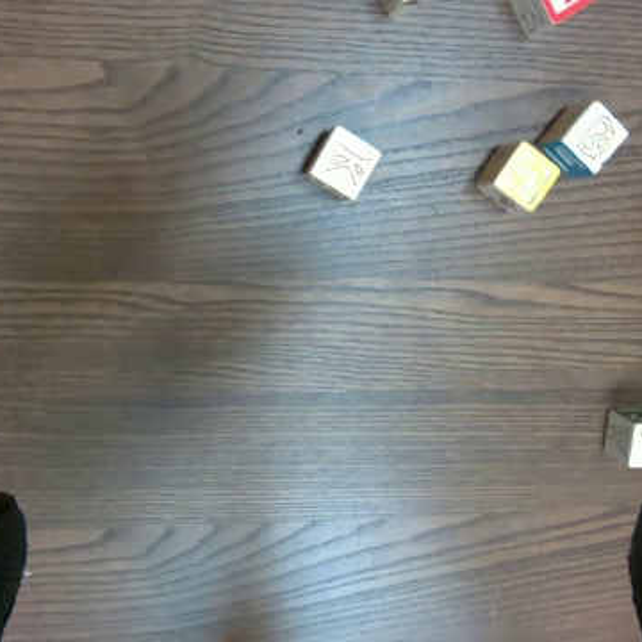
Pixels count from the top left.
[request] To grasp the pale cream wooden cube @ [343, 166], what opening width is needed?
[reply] 0.030 metres
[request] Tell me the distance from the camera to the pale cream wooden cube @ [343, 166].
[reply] 0.314 metres
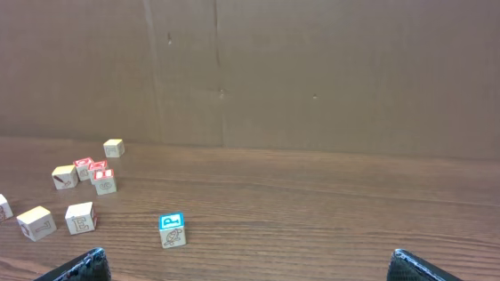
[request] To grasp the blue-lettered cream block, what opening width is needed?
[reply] 0.028 metres
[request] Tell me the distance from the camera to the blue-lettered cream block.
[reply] 0.365 metres
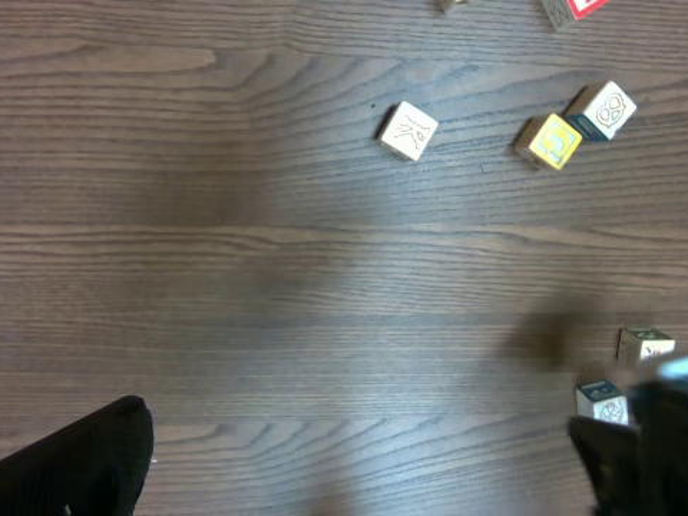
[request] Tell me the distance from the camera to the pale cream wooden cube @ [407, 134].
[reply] 0.315 metres
